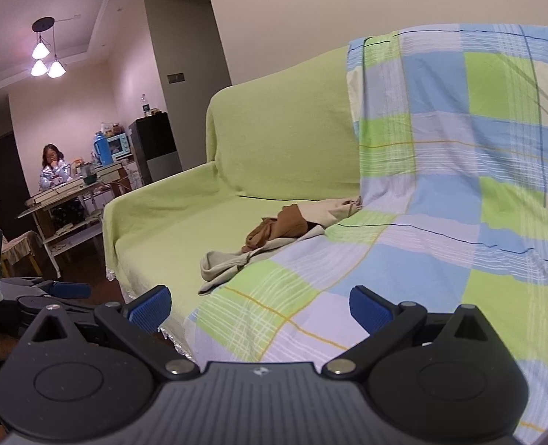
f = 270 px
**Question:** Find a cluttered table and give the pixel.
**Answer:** (65, 198)

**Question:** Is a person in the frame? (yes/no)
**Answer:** Yes.

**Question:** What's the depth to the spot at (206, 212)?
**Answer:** ~103.6 cm.

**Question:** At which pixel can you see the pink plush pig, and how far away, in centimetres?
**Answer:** Not in the image.

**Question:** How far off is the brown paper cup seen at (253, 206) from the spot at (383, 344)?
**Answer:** Brown paper cup not visible.

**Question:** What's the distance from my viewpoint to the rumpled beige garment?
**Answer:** ~45.3 cm.

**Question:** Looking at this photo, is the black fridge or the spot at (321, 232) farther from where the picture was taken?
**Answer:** The black fridge.

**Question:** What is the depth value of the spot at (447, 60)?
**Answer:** ~40.2 cm.

